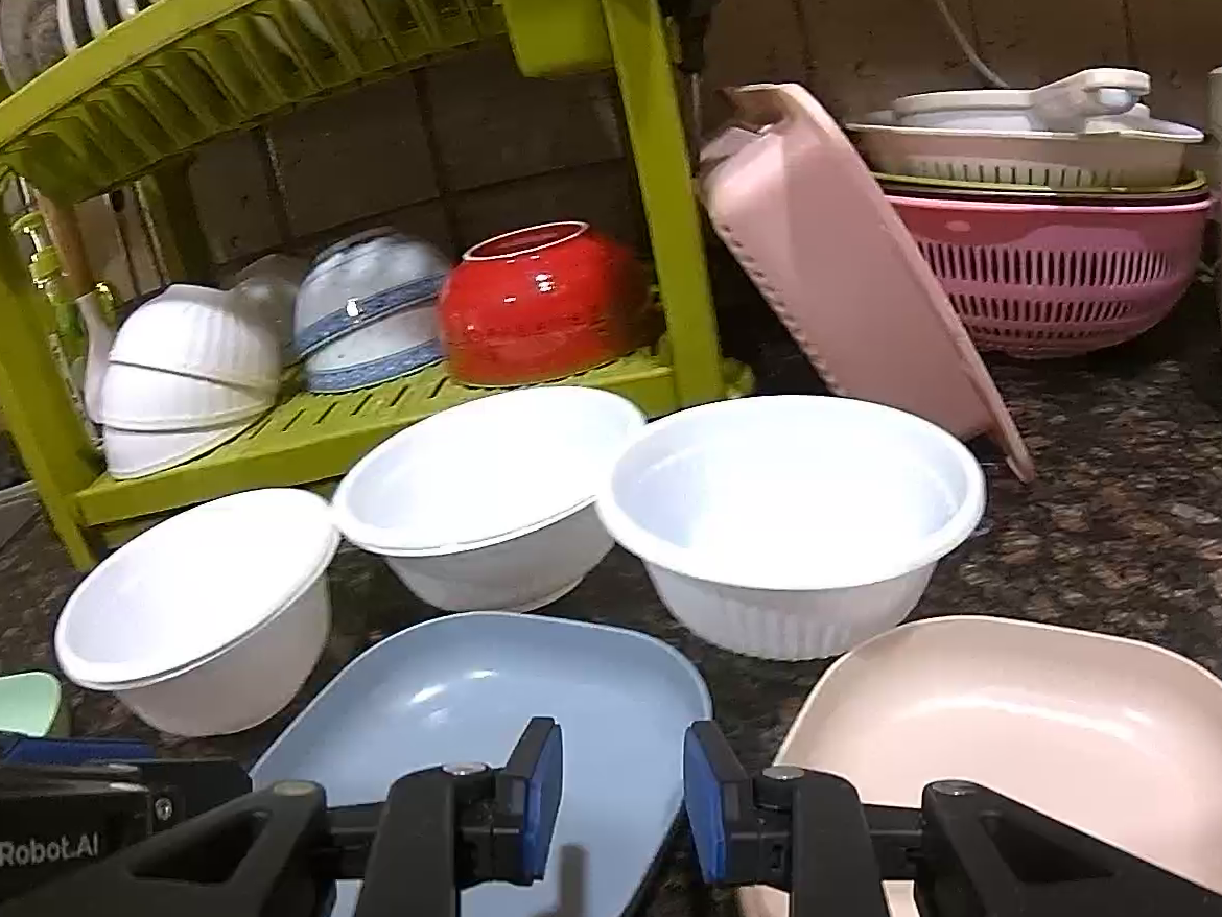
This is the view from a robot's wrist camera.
Input: Would the horizontal pixel coordinate of the centre be smaller than that of the pink colander?
Output: Yes
Input: Turning the photo upside down by flipping it top to bottom, on which side would the pink colander appear, left or right?
Output: Right
